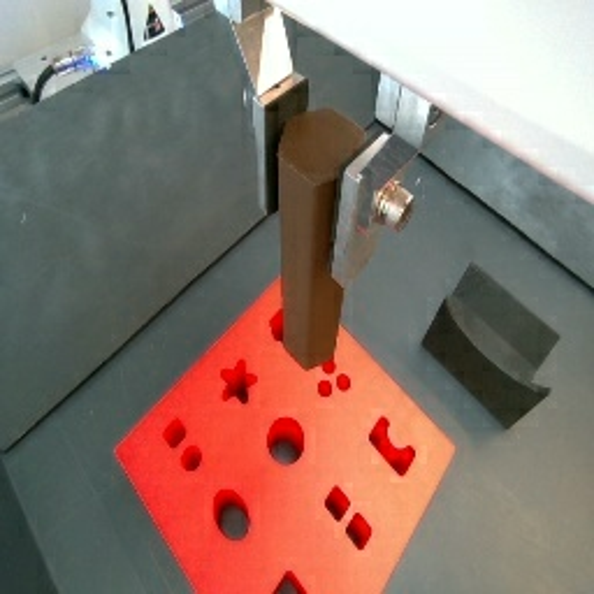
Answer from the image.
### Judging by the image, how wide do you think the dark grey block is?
0.15 m.

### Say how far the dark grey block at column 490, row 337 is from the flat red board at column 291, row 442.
0.27 m.

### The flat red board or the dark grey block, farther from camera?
The dark grey block.

